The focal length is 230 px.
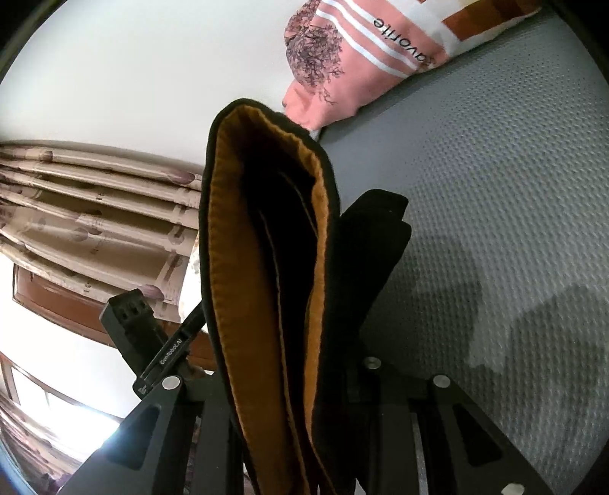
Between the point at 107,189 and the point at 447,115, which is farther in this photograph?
the point at 107,189

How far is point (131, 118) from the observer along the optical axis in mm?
548

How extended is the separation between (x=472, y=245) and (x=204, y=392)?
160 mm

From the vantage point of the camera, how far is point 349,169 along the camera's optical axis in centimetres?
29.8

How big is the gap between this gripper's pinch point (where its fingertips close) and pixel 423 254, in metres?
0.099

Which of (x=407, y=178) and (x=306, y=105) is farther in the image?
(x=306, y=105)

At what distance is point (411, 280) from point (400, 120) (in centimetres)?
18.0

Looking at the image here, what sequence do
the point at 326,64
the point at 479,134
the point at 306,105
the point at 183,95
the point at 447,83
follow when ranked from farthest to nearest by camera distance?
the point at 183,95, the point at 306,105, the point at 326,64, the point at 447,83, the point at 479,134

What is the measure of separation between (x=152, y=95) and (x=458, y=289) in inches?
31.10

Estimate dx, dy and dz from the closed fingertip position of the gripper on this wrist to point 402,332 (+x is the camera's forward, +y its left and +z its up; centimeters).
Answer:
(2.2, -7.0, -1.8)

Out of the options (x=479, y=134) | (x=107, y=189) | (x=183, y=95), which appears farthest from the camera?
(x=107, y=189)

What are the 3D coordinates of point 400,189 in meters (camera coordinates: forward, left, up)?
(0.198, -0.091, 0.063)

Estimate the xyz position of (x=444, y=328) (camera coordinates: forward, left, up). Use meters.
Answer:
(0.120, -0.087, -0.044)

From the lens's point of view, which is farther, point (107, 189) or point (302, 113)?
point (107, 189)

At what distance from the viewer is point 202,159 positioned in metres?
0.861

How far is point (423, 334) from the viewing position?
133 millimetres

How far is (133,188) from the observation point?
0.790m

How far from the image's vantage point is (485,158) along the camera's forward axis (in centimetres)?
11.4

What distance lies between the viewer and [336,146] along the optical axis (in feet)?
1.173

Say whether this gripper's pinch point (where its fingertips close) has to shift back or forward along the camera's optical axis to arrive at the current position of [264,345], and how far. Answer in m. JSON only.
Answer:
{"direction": "back", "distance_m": 0.060}

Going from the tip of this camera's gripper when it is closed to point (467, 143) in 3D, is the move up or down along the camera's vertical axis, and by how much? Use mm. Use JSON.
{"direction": "up", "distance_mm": 123}

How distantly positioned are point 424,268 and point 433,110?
0.509 feet

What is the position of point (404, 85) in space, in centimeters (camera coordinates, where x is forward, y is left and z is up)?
(20.5, -12.3, 20.6)

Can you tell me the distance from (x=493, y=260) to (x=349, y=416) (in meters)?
0.113

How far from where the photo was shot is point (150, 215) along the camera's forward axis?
82.8cm

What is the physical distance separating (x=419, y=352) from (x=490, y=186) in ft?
0.390

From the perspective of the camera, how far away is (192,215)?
923mm
